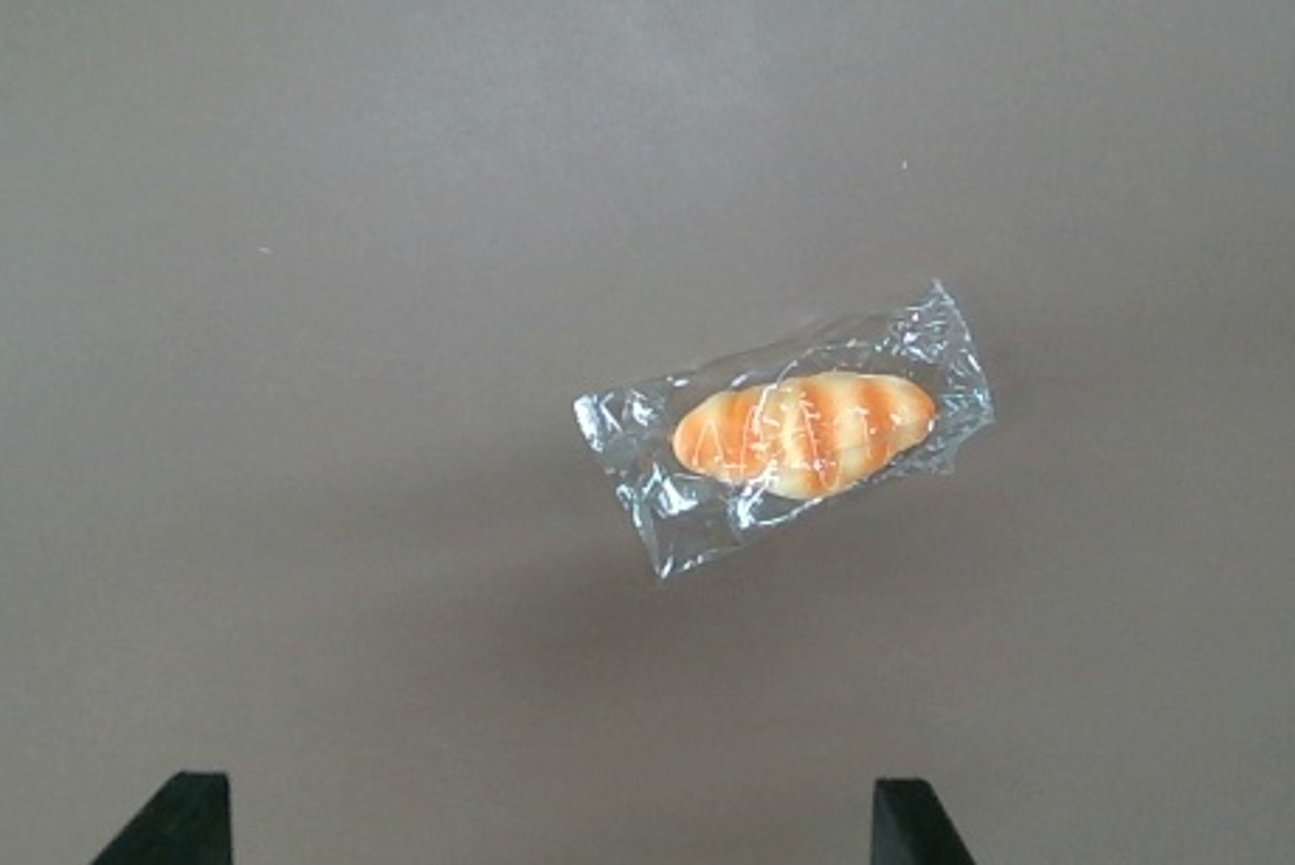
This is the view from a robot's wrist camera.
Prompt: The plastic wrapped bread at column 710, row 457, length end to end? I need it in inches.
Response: 7.9 inches

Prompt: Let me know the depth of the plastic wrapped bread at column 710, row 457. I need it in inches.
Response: 22.3 inches

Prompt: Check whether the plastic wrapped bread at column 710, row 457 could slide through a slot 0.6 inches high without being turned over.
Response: no

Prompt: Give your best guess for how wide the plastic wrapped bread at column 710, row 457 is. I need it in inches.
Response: 3.4 inches

